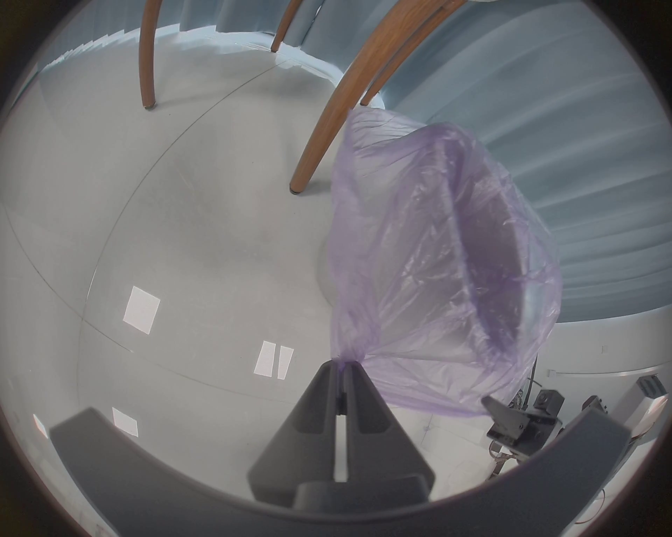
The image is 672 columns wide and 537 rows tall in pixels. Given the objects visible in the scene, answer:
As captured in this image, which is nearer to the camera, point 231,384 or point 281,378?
point 231,384

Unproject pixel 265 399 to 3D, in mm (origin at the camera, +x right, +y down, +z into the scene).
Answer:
(-109, 202, 234)

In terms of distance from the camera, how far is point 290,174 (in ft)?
0.983

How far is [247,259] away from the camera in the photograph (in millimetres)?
253

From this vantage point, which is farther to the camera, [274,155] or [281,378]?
[274,155]

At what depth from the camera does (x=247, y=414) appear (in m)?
0.217

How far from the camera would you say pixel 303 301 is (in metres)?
0.285

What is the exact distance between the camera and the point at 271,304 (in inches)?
10.29

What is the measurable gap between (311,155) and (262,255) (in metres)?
0.158

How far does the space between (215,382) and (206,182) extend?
0.995 ft

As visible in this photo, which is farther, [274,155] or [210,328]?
[274,155]

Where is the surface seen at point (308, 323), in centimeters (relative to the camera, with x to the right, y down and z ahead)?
(-4.4, 8.6, 28.4)

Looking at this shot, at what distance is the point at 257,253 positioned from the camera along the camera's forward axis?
26.0cm

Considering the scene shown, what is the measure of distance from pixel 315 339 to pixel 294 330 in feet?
0.129

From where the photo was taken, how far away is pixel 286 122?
12.21 inches

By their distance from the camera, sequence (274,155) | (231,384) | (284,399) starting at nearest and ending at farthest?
(231,384), (284,399), (274,155)

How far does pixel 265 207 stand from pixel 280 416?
13.42 inches

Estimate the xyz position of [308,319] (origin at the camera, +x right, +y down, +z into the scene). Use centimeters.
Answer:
(-4.4, 8.0, 28.5)

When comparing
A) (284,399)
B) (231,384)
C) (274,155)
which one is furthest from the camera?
(274,155)

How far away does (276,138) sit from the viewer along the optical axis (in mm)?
295

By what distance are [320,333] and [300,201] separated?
0.749 ft

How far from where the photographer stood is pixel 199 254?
22.1cm

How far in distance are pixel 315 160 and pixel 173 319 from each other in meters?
0.294
